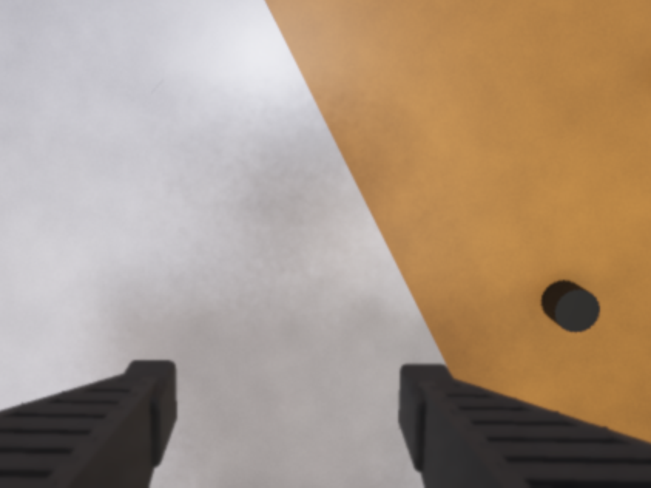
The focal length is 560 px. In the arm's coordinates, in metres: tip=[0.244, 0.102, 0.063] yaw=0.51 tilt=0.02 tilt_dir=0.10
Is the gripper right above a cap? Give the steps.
Cap: at (570, 306)
Spot straight below the gripper: (282, 234)
Offset right in the image: about 0.113 m
Offset up in the image: about -0.025 m
Image right, in the arm's axes = (cos(yaw), sin(yaw)) = (cos(0.51), sin(0.51)) = (0.873, 0.488)
Image up, in the arm's axes = (-sin(yaw), cos(yaw)) = (-0.488, 0.873)
Move = offset right * image right + offset up * image up = 0.113 * (0.873, 0.488) + (-0.025) * (-0.488, 0.873) = (0.111, 0.033) m
Target = tip + move = (0.244, 0.102) + (0.111, 0.033) = (0.355, 0.135) m
Length of the move = sqrt(0.111^2 + 0.033^2) = 0.116 m
Lined up (within 0.02 m)? 0.116 >= 0.02, so no
